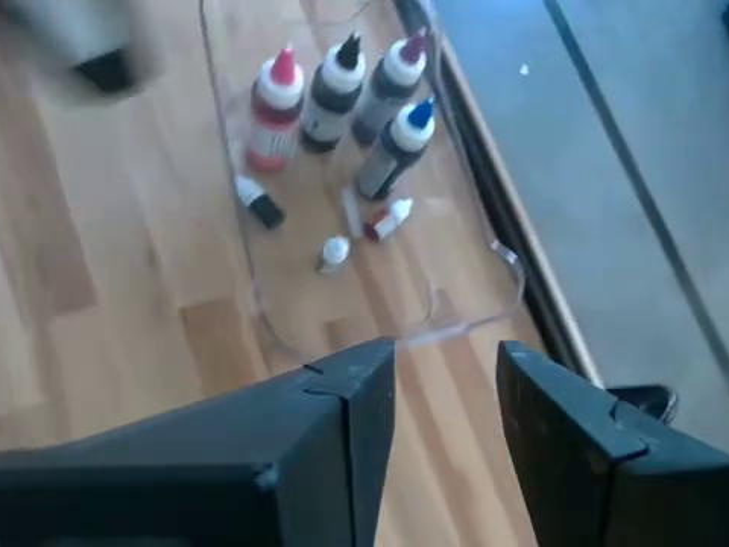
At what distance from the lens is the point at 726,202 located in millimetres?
1825

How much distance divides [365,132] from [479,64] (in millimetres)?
1394

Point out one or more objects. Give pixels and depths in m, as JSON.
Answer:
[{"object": "tub", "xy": [310, 199], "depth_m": 0.404}]

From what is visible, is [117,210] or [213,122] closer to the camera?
[117,210]

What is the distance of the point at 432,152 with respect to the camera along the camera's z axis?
1.475ft

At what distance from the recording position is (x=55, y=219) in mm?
347

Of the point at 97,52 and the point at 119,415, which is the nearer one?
the point at 97,52

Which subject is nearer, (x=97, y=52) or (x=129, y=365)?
(x=97, y=52)

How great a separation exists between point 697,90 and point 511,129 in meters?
1.047

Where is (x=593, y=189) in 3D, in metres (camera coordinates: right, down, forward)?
(0.787, -0.290, 1.627)

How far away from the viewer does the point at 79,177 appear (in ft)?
1.177

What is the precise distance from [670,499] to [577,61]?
206.3cm

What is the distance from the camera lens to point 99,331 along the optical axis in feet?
1.100

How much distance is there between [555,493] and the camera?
73mm

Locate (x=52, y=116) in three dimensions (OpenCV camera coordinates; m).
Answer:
(-0.220, -0.111, 0.365)

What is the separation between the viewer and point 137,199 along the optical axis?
0.366 m

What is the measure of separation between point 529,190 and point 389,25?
1179 millimetres

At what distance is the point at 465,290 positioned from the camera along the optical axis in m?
0.420
